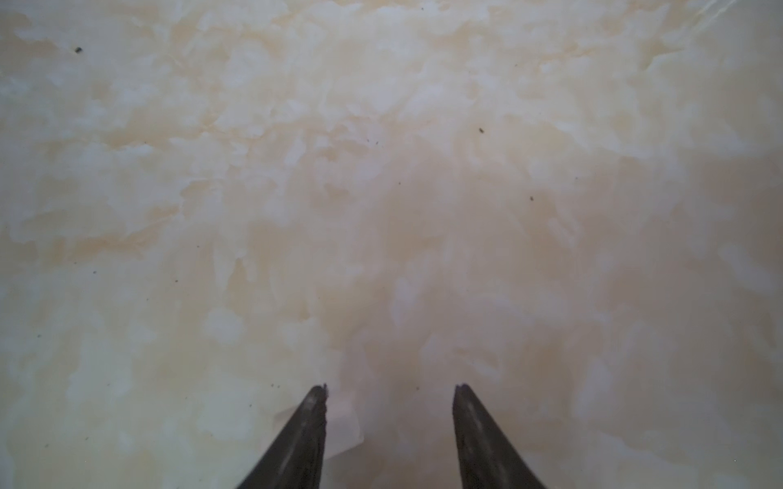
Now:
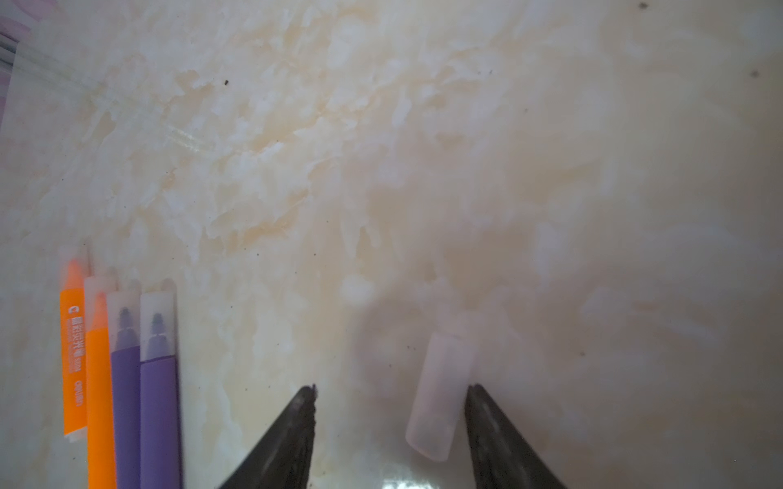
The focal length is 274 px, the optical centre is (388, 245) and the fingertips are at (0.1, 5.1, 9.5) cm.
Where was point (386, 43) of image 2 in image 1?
[289, 82]
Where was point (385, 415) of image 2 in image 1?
[238, 459]
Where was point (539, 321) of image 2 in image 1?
[390, 360]
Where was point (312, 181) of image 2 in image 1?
[185, 199]
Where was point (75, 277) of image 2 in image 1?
out of view
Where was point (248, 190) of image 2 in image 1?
[93, 191]
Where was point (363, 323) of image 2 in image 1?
[225, 360]
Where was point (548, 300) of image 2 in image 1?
[398, 343]
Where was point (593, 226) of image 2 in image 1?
[435, 287]
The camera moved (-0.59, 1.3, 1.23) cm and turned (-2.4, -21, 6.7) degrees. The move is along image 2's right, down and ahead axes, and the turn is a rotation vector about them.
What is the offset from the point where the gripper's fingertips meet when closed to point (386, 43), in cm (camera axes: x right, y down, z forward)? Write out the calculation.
In image 1: (289, 82)
Lens distortion: small
Without the rotation = (289, 82) rotated by (2.4, 21, -6.7) degrees = (374, 85)
Parallax in y = 85 - 43 = 42 px
Pixels from centre = 85 - 245 = -160 px
Depth = (focal length * move down - pixels from centre * move ahead) / parallax = (274 * 1.3 - (-160) * 1.23) / 42 = (356.2 - (-196.8)) / 42 = 553 / 42 = 13.2 cm
Right of the camera: about -0.1 cm
Down from the camera: about -9.1 cm
Offset = (right, down, depth) - fingertips = (-0.1, -9.1, 13.2) - (0.1, 5.1, 9.5) = (-0.2, -14.2, 3.7) cm
Between the fingers? no
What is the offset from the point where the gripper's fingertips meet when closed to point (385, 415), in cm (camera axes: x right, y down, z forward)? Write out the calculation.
In image 1: (238, 459)
Lens distortion: small, but non-square pixels can throw off triangulation
Estimated depth: about 11.0 cm
Right of the camera: about -0.1 cm
Down from the camera: about 6.4 cm
Offset = (right, down, depth) - fingertips = (-0.1, 6.4, 11.0) - (0.1, 5.1, 9.5) = (-0.2, 1.3, 1.5) cm
Between the fingers? no
